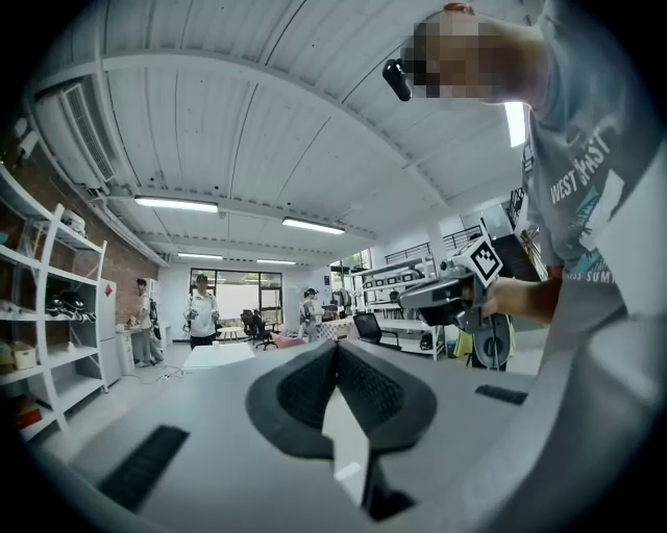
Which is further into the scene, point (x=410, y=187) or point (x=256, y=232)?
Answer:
Point (x=256, y=232)
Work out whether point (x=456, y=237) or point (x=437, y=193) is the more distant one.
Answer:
Point (x=456, y=237)
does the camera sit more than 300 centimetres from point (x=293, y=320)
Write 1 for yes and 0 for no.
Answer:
1
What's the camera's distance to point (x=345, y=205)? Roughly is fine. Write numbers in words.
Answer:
Two hundred seventy-six centimetres
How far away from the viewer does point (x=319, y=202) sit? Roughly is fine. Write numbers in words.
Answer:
Two hundred fifty-eight centimetres
